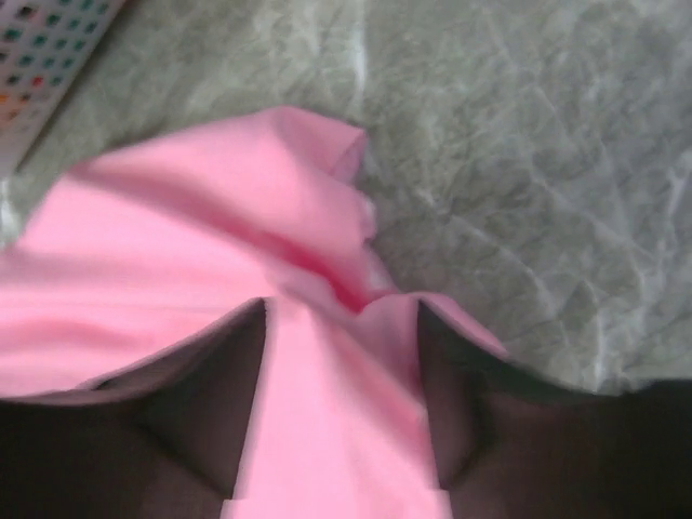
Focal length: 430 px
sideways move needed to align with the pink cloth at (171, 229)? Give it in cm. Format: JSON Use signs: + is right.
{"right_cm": -7.0}
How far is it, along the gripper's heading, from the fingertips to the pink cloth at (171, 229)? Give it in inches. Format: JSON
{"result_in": 1.5}
